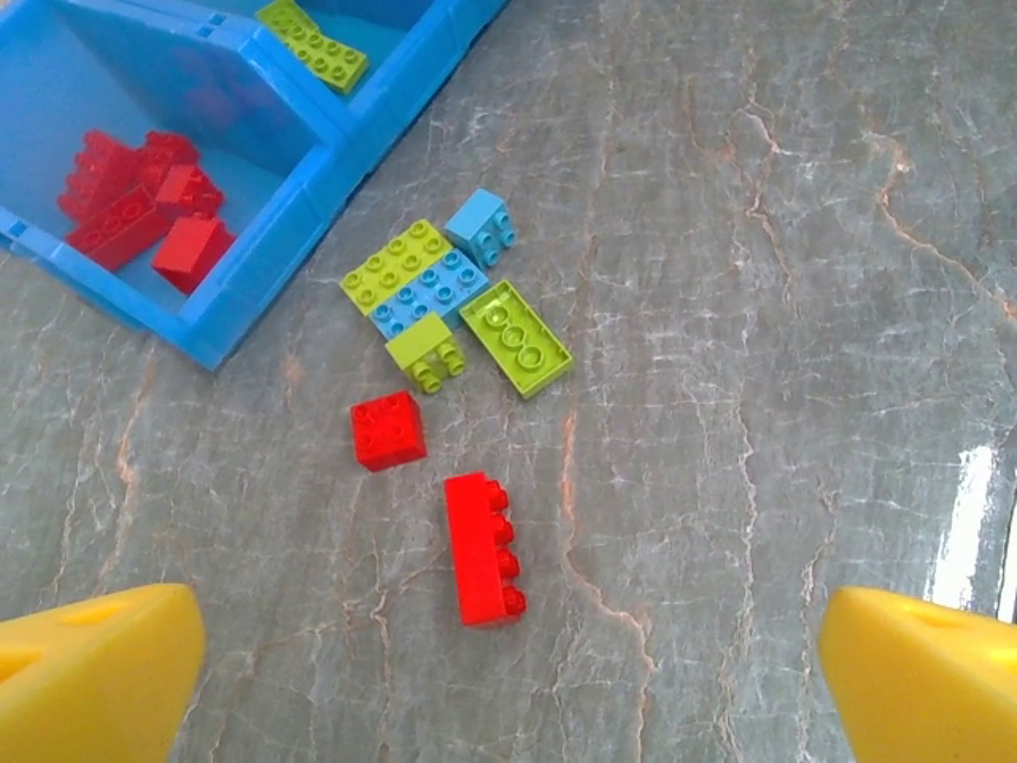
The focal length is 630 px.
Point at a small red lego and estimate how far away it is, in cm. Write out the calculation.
Pixel: (196, 245)
Edges: (166, 279), (215, 218)
Size in the image = sqrt((215 - 166)**2 + (279 - 218)**2) = 78 px
Real size ~ 4.8 cm
Depth = focal length * real size / size in the image = 630 * 4.8 / 78 = 38.8 cm
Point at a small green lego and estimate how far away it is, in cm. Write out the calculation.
Pixel: (531, 356)
Edges: (493, 355), (540, 320)
Size in the image = sqrt((540 - 493)**2 + (355 - 320)**2) = 59 px
Real size ~ 3.2 cm
Depth = focal length * real size / size in the image = 630 * 3.2 / 59 = 34.2 cm
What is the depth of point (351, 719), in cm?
28.0
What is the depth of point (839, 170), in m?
0.346
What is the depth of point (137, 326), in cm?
34.5
